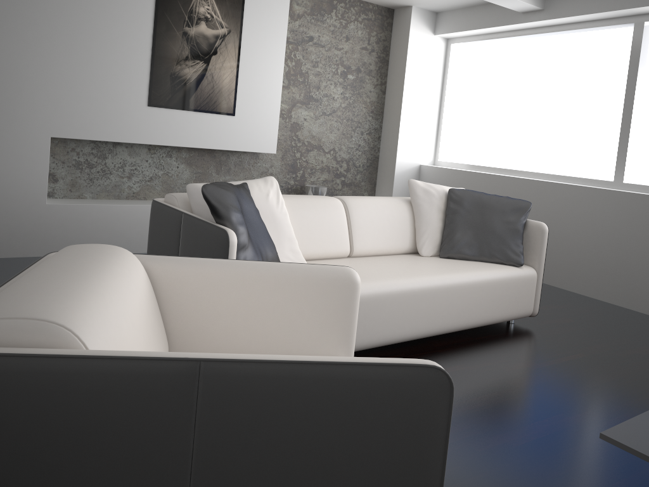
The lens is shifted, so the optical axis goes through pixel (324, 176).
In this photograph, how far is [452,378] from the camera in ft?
8.52

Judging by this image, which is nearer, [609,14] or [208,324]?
[208,324]

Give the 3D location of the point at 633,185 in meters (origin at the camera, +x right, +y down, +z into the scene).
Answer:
(2.44, 0.07, 4.40)

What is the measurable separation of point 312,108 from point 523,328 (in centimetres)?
297

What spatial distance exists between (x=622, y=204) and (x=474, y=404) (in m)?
2.63

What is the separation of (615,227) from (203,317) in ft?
12.2

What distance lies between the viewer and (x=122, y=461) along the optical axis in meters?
0.93

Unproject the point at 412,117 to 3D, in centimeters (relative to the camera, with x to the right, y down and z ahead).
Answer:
(93, -63, 593)

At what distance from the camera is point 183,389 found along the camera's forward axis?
94cm

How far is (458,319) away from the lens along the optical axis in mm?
3044

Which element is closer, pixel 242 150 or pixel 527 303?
pixel 527 303

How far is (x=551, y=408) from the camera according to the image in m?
2.38

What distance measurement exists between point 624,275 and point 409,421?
386 cm

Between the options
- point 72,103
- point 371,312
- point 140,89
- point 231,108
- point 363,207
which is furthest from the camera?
point 231,108

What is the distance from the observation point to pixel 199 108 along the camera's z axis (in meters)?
4.60

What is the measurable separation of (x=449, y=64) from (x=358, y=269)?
3.76 m

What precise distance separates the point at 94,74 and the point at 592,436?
3801 millimetres

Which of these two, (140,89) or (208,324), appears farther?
(140,89)

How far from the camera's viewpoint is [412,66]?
5862 mm

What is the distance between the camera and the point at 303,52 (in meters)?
5.42

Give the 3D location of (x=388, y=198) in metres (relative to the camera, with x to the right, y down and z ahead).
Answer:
(0.41, 0.14, 3.64)

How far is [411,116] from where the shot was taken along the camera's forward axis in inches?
233

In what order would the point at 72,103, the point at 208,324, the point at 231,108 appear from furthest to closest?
the point at 231,108, the point at 72,103, the point at 208,324
